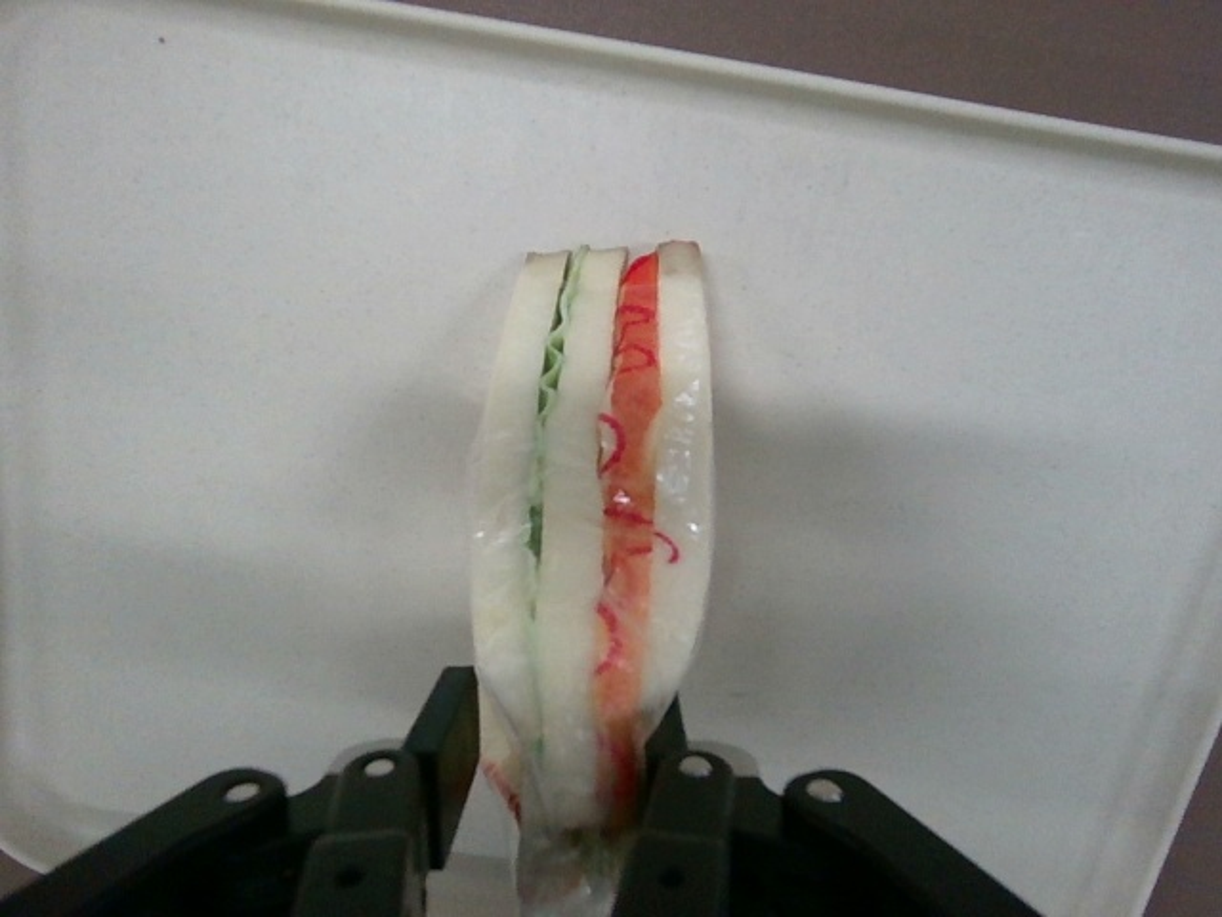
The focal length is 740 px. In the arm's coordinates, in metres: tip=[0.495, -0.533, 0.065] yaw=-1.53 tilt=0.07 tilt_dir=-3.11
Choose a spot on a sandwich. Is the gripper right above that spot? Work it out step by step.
Sandwich: pixel (594, 554)
Going straight down, the gripper lands at: (561, 705)
Error right in the picture: about 0.009 m
Error up in the picture: about 0.042 m
Picture right, in the arm's axes = (cos(yaw), sin(yaw)) = (cos(-1.53), sin(-1.53)) = (0.041, -0.999)
Picture up, in the arm's axes = (-sin(yaw), cos(yaw)) = (0.999, 0.041)
Move = error right * picture right + error up * picture up = 0.009 * (0.041, -0.999) + 0.042 * (0.999, 0.041) = (0.042, -0.007) m
Target = tip + move = (0.495, -0.533) + (0.042, -0.007) = (0.537, -0.540) m
Length of the move = sqrt(0.042^2 + (-0.007)^2) = 0.043 m
Lined up (within 0.02 m)? 0.043 >= 0.02, so no
